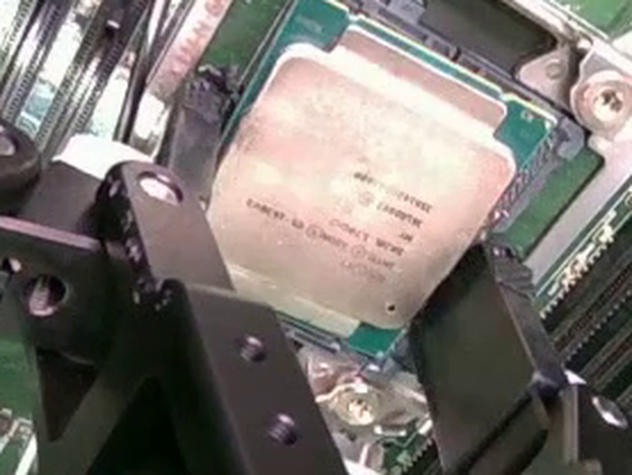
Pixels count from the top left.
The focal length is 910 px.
Tell me how far into the scene the metal cover at (359,179) sits, measured from the camera. (Unit: cm) Just the number.
Answer: 14.2
Verify: width of the metal cover at (359,179) > 1.8 cm? (yes/no)
Answer: Yes.
